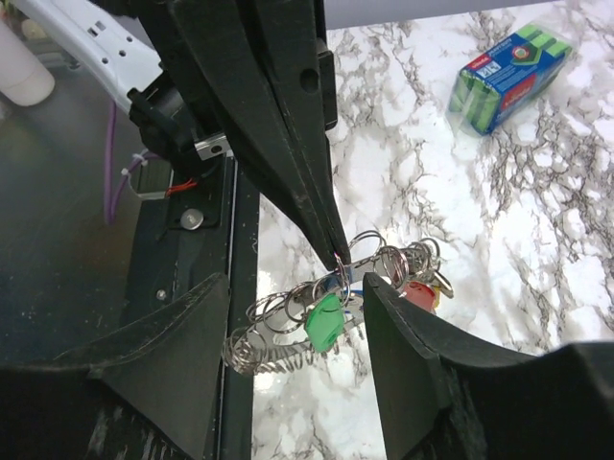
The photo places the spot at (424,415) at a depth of 7.0 cm.
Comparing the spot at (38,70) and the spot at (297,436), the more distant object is the spot at (38,70).
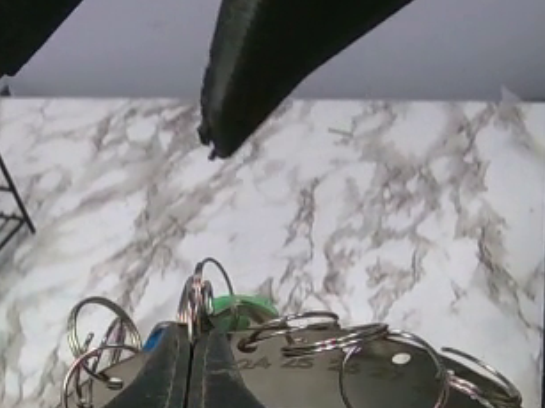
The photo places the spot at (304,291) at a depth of 55.3 cm.
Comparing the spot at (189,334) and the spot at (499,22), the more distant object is the spot at (499,22).
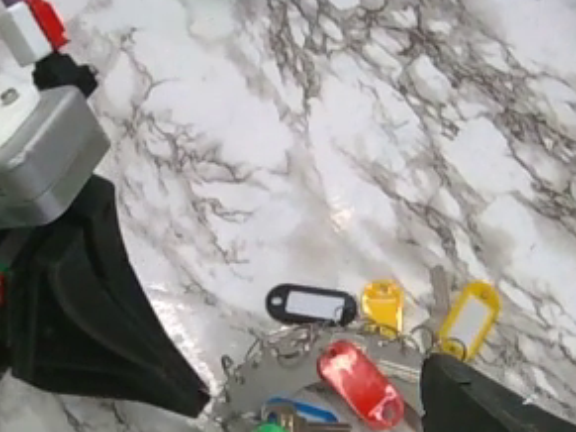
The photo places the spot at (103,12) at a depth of 53.9 cm.
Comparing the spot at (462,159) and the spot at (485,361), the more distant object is the spot at (462,159).
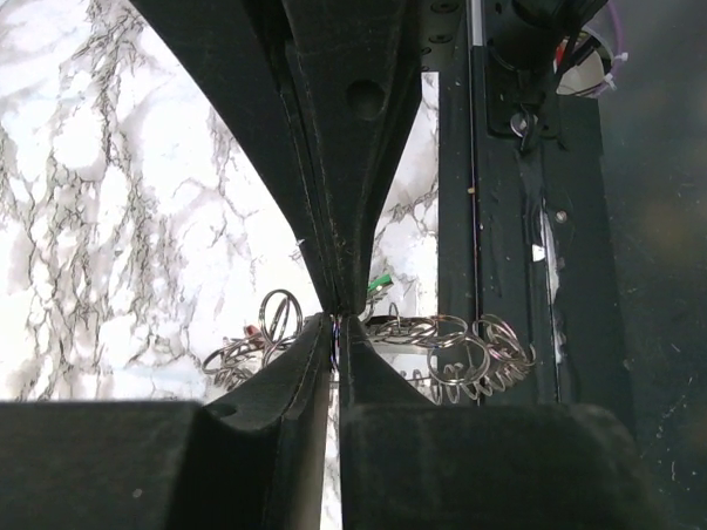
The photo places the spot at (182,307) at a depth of 37.7 cm.
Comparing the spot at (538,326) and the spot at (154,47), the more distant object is the spot at (154,47).
